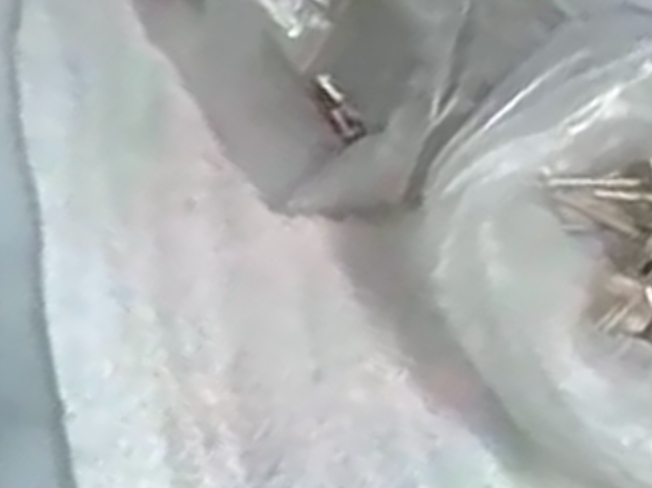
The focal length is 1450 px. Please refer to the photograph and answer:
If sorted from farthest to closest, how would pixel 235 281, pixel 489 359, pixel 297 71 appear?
1. pixel 297 71
2. pixel 235 281
3. pixel 489 359

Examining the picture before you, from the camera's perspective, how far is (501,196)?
1.149ft

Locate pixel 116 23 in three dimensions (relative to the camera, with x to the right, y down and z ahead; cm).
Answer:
(-6.5, -6.8, 45.0)

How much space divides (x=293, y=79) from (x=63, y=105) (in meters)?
0.068

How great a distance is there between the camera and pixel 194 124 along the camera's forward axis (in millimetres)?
417

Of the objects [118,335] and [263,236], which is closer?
[118,335]

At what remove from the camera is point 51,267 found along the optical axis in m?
0.356

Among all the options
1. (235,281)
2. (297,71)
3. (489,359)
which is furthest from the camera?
(297,71)

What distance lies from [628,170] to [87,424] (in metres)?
0.165

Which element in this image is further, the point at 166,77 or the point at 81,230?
the point at 166,77

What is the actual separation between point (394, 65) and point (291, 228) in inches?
2.82

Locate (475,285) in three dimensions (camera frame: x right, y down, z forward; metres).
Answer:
(0.035, 0.010, 0.339)

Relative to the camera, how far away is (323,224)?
38.5 centimetres

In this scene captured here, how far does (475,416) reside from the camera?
0.330m

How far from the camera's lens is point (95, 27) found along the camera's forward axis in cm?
44.6

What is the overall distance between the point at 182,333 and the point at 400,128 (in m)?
0.078

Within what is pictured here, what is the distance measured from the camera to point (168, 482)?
31.0cm

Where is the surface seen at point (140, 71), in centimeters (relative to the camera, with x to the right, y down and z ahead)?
(-5.5, -5.1, 43.3)

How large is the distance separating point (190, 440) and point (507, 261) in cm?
8.4

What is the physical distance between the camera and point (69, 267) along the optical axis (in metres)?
0.357

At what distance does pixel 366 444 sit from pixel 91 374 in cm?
6.5

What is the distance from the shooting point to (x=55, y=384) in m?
0.327

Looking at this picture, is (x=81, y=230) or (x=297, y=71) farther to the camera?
(x=297, y=71)
